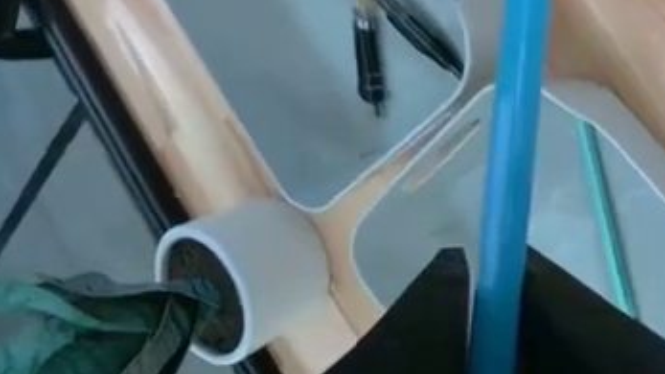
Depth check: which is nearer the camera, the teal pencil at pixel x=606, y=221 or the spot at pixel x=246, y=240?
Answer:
Of the two, the teal pencil at pixel x=606, y=221 and the spot at pixel x=246, y=240, the one nearest the camera is the teal pencil at pixel x=606, y=221.
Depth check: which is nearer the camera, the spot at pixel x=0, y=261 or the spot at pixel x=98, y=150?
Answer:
Of the two, the spot at pixel x=0, y=261 and the spot at pixel x=98, y=150, the one nearest the camera is the spot at pixel x=98, y=150.
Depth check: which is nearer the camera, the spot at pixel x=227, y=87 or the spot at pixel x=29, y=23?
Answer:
Of the two, the spot at pixel x=227, y=87 and the spot at pixel x=29, y=23, the one nearest the camera is the spot at pixel x=227, y=87.
